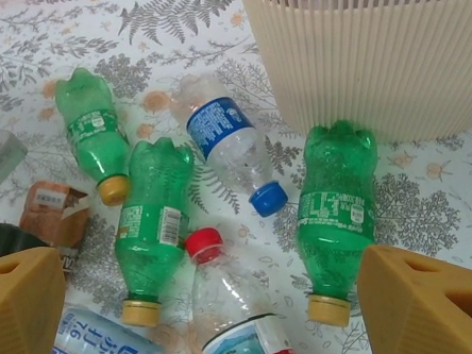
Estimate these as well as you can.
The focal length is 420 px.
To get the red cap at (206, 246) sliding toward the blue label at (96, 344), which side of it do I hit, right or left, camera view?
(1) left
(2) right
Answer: 2
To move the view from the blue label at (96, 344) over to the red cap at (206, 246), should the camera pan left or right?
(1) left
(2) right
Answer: 2
